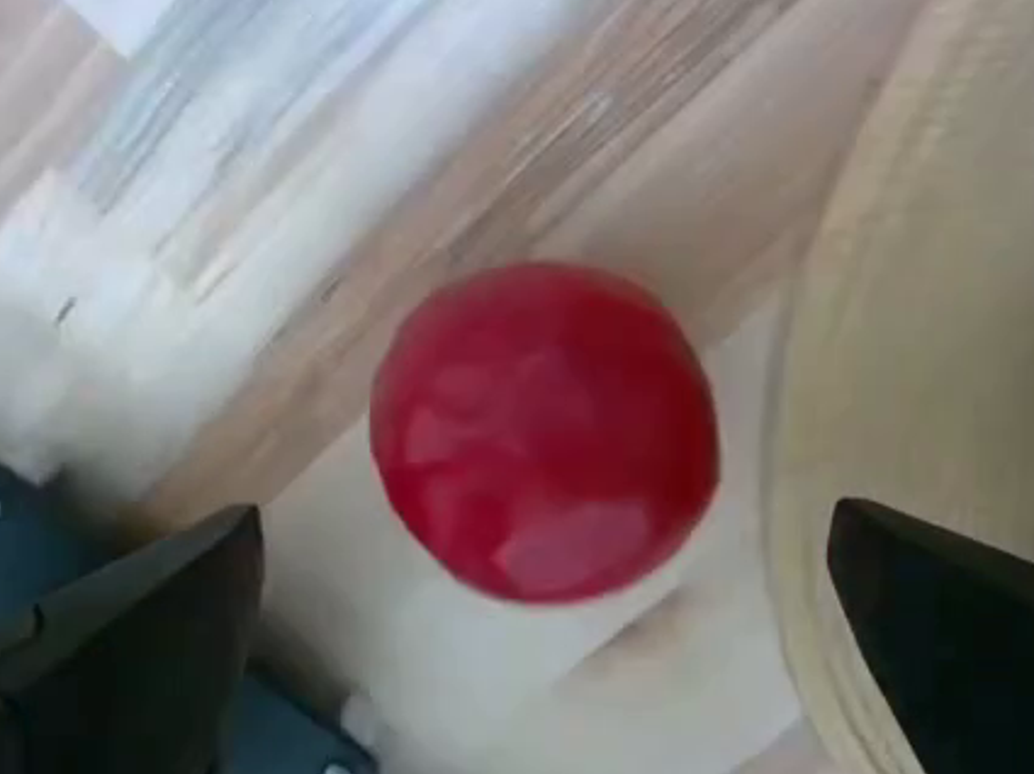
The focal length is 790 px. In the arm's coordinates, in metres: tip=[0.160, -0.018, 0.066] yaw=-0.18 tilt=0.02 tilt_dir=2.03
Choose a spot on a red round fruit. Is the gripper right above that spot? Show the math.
Red round fruit: at (546, 432)
Spot straight below the gripper: (535, 458)
Offset right in the image ≈ 0.002 m
Offset up in the image ≈ 0.004 m
Image right, in the arm's axes = (cos(yaw), sin(yaw)) = (cos(-0.18), sin(-0.18)) = (0.984, -0.179)
Image up, in the arm's axes = (-sin(yaw), cos(yaw)) = (0.179, 0.984)
Move = offset right × image right + offset up × image up = 0.002 × (0.984, -0.179) + 0.004 × (0.179, 0.984) = (0.003, 0.004) m
New position = tip + move = (0.160, -0.018) + (0.003, 0.004) = (0.163, -0.014) m
Length of the move = √(0.003² + 0.004²) = 0.005 m
Lined up (within 0.02 m)? 0.005 < 0.02, so yes
